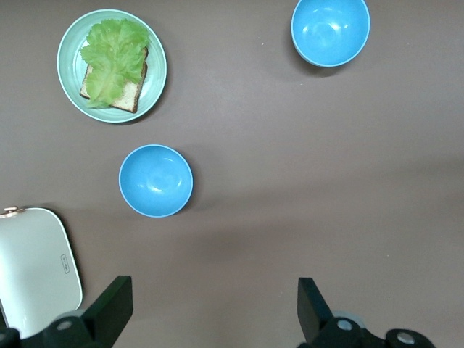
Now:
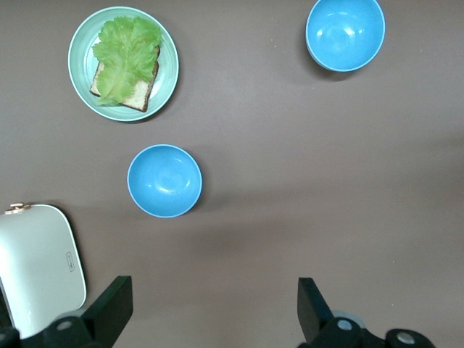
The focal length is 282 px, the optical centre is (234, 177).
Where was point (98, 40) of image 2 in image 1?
[87, 44]
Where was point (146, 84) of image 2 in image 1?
[135, 85]
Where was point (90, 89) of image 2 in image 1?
[80, 92]
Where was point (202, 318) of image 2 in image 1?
[198, 317]
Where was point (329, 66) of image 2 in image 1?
[317, 62]
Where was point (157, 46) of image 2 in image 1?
[145, 48]
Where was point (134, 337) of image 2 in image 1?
[131, 338]
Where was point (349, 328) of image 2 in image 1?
on the gripper
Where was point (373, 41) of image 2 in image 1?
[358, 36]
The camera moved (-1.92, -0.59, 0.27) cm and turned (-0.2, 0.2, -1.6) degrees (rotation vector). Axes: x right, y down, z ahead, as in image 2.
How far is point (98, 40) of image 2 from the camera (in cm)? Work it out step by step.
In image 1: (87, 44)
Lens distortion: small
Corrected for the turn = (87, 44) rotated by (0.2, -0.2, 1.6) degrees = (89, 38)
Shift in x = 89 − 98 = -9 px, too small to triangulate
Depth by eye ≈ 51.5 cm
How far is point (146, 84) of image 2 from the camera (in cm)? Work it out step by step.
In image 1: (135, 85)
Lens distortion: small
Corrected for the turn = (135, 85) rotated by (0.2, -0.2, 1.6) degrees = (136, 81)
Shift in x = 136 − 146 = -10 px
Pixels from centre = 136 − 234 = -98 px
Depth = (focal length × move right − pixels from centre × move ahead) / shift = (282 × (-1.92) − (-98) × 0.27) / (-10) = (-541.44 − (-26.46)) / (-10) = -514.98 / (-10) = 51.5 cm
